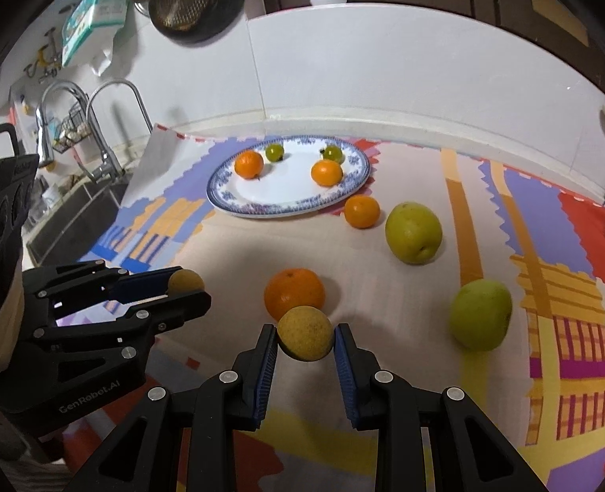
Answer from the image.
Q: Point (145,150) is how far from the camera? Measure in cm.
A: 38.4 centimeters
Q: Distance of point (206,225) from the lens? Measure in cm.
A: 26.8 centimeters
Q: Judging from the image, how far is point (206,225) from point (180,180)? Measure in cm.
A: 17.6 centimeters
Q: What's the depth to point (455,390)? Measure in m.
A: 0.057 meters
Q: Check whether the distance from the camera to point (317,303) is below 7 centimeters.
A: No
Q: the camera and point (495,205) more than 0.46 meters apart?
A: No
